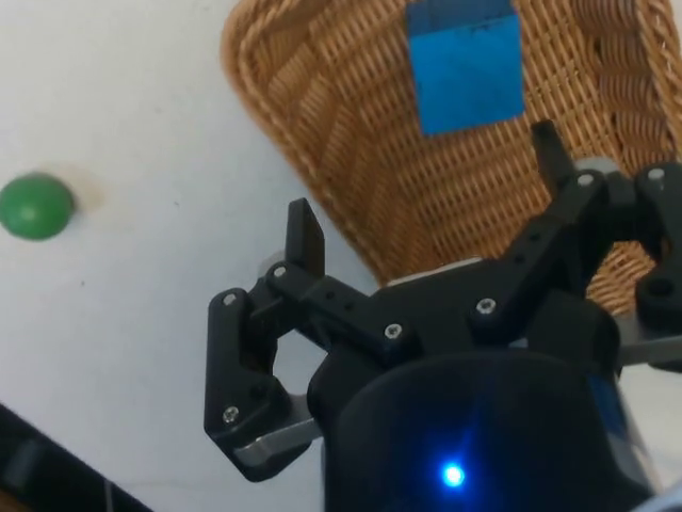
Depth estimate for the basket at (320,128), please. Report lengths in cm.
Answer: It's 35.0 centimetres away.
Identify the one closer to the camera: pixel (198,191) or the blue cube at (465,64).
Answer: It's the blue cube at (465,64).
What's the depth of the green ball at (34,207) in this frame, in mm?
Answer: Depth: 407 millimetres.
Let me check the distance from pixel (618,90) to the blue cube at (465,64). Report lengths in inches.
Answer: 3.9 inches or so.
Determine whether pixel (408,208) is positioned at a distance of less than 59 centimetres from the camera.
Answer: Yep.
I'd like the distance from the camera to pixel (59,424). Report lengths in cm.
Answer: 61.6 centimetres from the camera.
